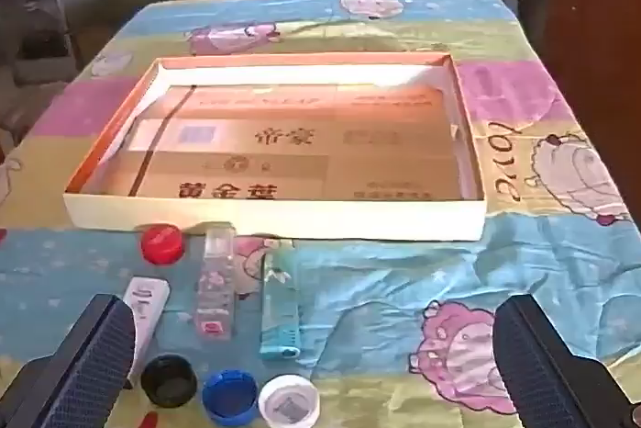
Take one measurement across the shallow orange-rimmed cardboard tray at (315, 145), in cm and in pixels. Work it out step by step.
Physical size ~ 31.0 cm
Opposite edges: (93, 146), (472, 146)
Size in the image = 472 - 93 = 379 px
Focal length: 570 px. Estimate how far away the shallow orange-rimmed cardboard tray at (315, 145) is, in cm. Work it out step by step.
Depth = focal length * physical size / size in the image = 570 * 31.0 / 379 = 46.6 cm
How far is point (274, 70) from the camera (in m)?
0.558
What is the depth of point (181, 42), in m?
0.693
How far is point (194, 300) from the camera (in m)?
0.338
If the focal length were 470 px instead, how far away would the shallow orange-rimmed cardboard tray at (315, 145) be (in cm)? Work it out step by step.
Depth = focal length * physical size / size in the image = 470 * 31.0 / 379 = 38.4 cm
